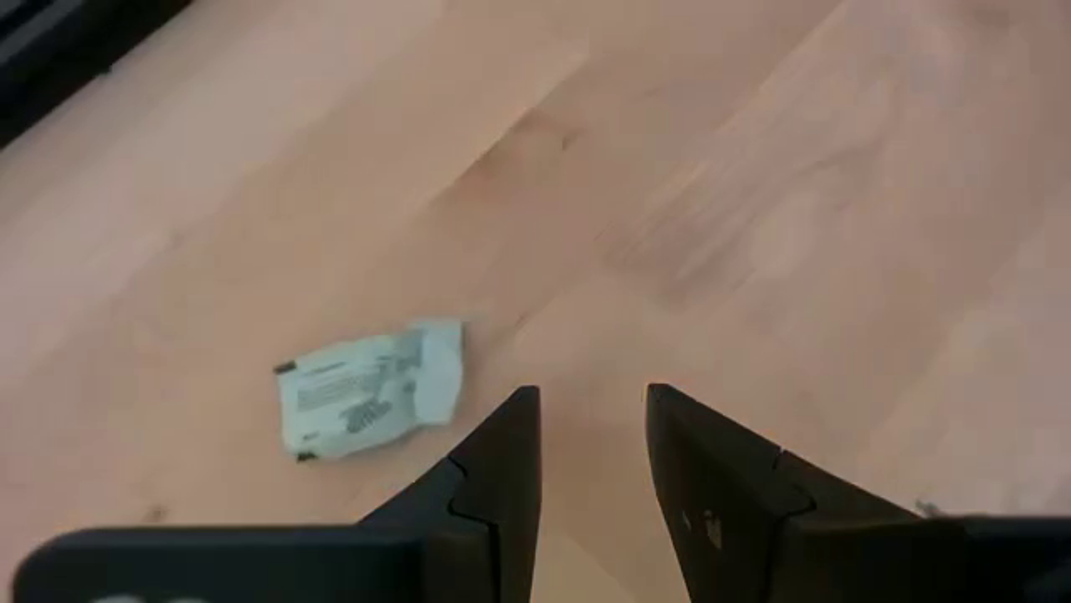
Give the true size of the green-and-white packet @ (370,387) along its longest axis. Give it in mm.
=> 52 millimeters
For a two-finger grasp, how wide is the green-and-white packet @ (370,387)? Give it in mm.
=> 29 millimeters
